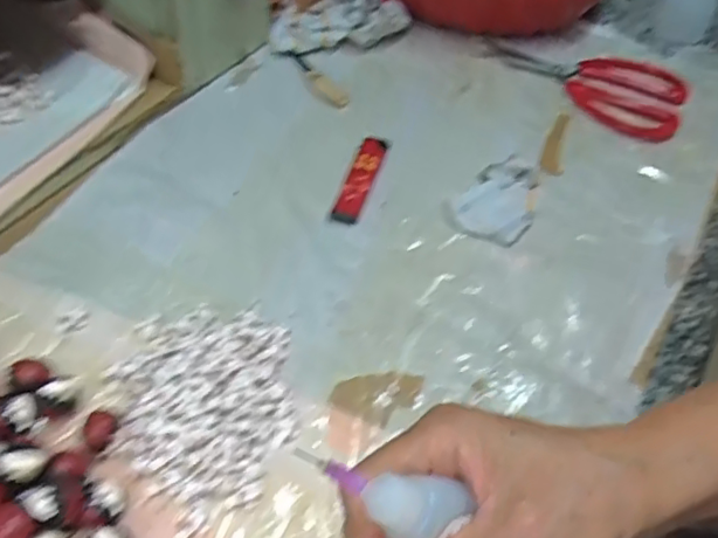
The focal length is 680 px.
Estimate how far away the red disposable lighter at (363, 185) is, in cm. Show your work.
Edge pixels: (377, 138), (341, 222)
True size ≈ 6.0 cm
Size in the image = √((377 − 341)² + (222 − 138)²) = 91 px
Distance = focal length × true size / size in the image = 680 × 6.0 / 91 = 44.8 cm
